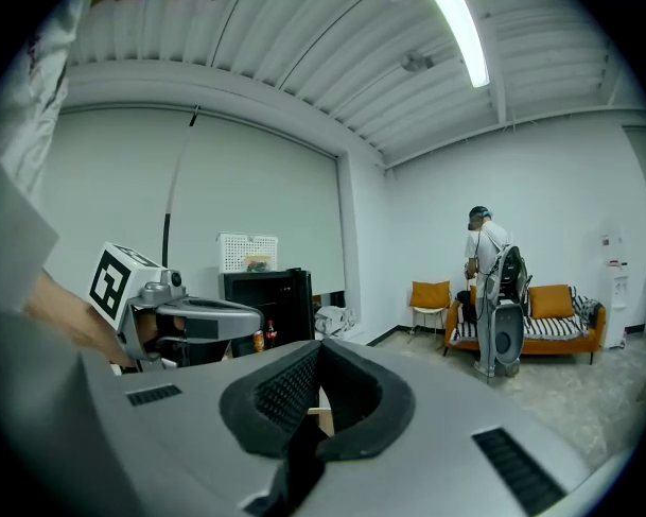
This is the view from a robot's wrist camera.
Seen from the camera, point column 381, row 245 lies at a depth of 2.14 meters.
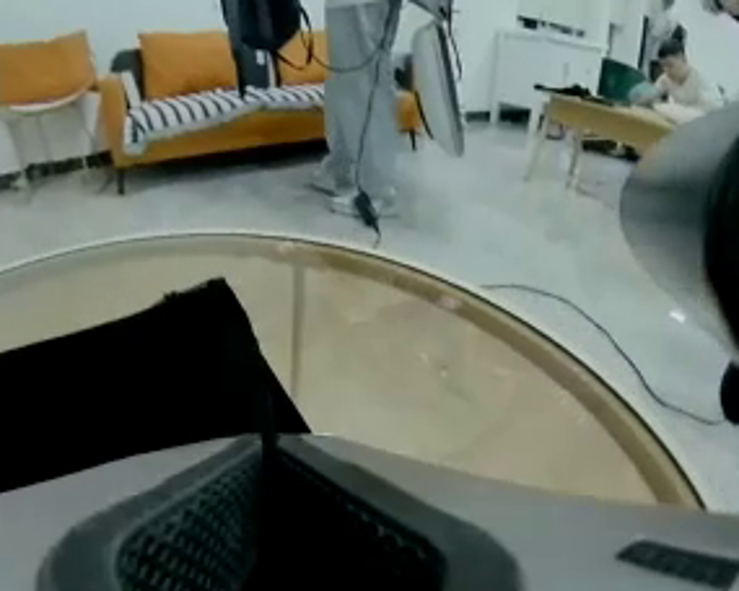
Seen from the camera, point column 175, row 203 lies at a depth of 1.46 meters.
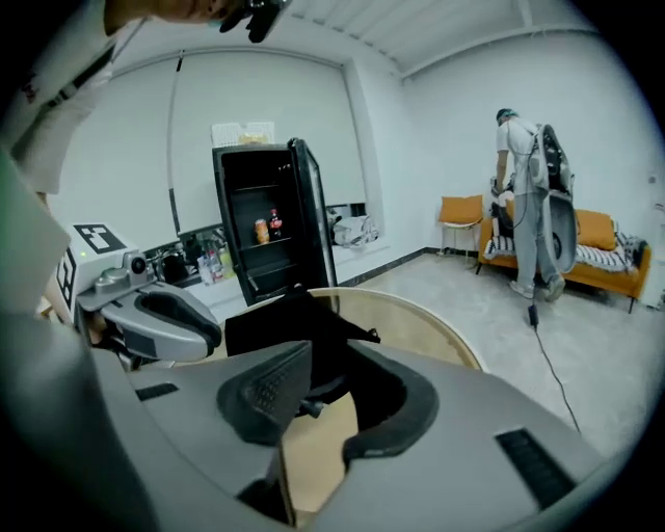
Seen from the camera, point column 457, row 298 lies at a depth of 0.98 meters.
